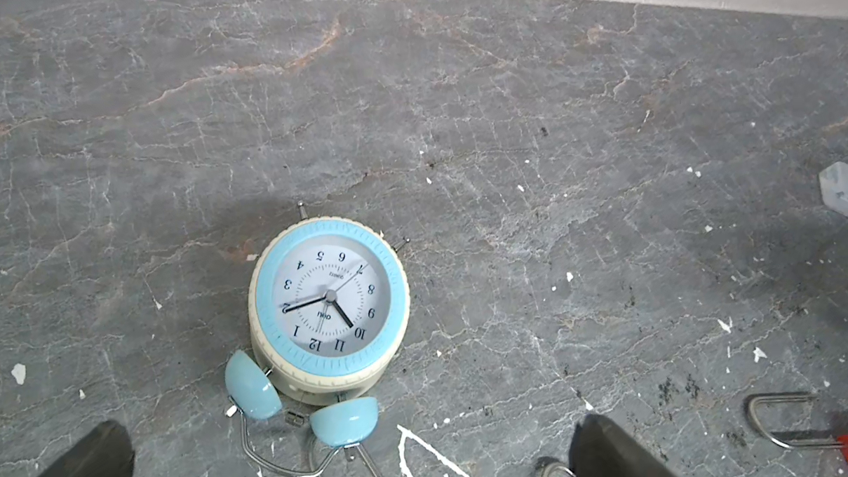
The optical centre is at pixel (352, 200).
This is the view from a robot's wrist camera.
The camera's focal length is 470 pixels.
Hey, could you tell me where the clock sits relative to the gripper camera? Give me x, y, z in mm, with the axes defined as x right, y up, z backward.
[-13, -54, -239]

